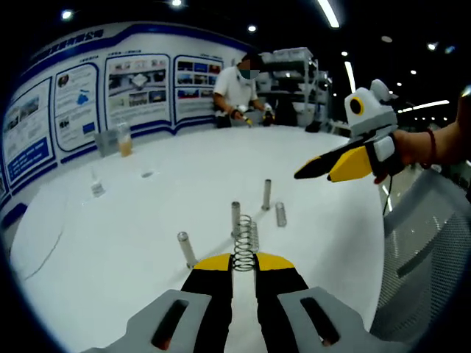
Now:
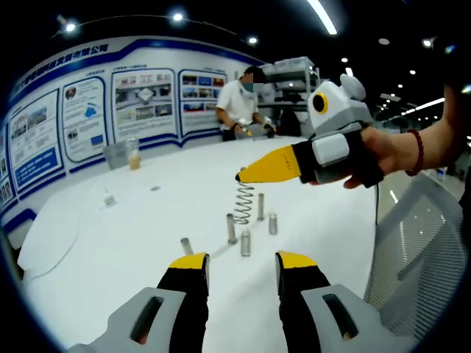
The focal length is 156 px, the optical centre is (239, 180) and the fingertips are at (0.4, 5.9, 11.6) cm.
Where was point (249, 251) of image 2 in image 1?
[257, 245]
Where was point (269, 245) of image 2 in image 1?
[278, 239]
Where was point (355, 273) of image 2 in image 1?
[369, 266]
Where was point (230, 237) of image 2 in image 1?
[234, 230]
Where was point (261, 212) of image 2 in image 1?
[267, 200]
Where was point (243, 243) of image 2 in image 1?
[250, 237]
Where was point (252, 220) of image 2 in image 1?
[256, 210]
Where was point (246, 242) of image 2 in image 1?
[253, 235]
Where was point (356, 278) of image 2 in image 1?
[372, 273]
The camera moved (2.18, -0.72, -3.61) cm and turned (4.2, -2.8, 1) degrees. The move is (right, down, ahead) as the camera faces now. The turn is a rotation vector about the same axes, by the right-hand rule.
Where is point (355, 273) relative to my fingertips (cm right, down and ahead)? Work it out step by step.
Match in image 1: (369, 266)
Lens distortion: too large to triangulate
Depth ≈ 15.5 cm
Right of the camera ≈ 17.7 cm
Down from the camera ≈ 14.3 cm
From the fingertips = (right, down, depth) - fingertips = (17.7, 14.3, 15.5) - (0.4, 5.9, 11.6) = (17.3, 8.4, 3.9) cm
Between the fingers? no
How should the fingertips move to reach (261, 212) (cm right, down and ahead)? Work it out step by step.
Match in image 1: (267, 200)
Lens distortion: small
With the camera's turn undone = (267, 200) rotated by (-4.2, 2.8, -1) degrees = (276, 211)
Parallax in x = 276 - 261 = 15 px
Pixels from centre = 276 - 239 = 37 px
Depth = (focal length * move right - pixels from centre * move ahead) / parallax = (156 * 2.18 - 37 * (-3.61)) / 15 = (340.08 - (-133.57)) / 15 = 473.65 / 15 = 31.6 cm
Right of the camera ≈ 4.6 cm
Down from the camera ≈ 6.6 cm
From the fingertips = (right, down, depth) - fingertips = (4.6, 6.6, 31.6) - (0.4, 5.9, 11.6) = (4.2, 0.7, 20.0) cm
Between the fingers? no
